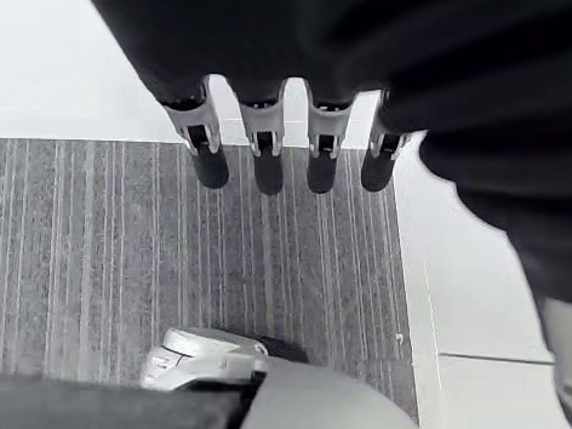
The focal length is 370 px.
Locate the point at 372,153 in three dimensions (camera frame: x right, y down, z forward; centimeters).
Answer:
(3.4, -2.4, 13.9)

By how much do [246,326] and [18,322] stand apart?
1.156 feet

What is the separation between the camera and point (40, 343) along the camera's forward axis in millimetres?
609

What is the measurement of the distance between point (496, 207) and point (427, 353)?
0.615 metres

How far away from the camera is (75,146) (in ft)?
2.296

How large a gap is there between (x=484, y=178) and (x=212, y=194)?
65.4 centimetres

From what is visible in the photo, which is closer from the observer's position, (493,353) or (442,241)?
(493,353)

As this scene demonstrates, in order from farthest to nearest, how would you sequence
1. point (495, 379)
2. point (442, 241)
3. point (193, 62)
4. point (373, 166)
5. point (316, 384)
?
point (442, 241), point (495, 379), point (373, 166), point (316, 384), point (193, 62)

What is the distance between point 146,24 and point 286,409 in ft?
0.325

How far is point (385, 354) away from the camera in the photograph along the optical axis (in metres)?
0.659

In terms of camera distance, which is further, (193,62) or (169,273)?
(169,273)

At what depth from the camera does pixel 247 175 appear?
71.7cm

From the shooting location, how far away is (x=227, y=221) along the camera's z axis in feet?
2.272

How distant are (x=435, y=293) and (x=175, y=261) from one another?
0.453 metres

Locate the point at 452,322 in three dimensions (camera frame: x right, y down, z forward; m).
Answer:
(0.251, 0.163, 0.523)

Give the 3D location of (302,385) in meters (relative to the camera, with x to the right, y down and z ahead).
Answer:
(0.005, 0.053, 0.111)

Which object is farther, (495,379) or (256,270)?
(256,270)

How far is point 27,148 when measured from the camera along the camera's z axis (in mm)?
690

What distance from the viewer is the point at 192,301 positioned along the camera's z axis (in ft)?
2.140

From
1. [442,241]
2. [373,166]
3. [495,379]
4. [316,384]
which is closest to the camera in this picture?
[316,384]

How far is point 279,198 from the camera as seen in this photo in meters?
0.712

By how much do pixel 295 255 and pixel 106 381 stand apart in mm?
367

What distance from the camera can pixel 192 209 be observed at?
27.22 inches
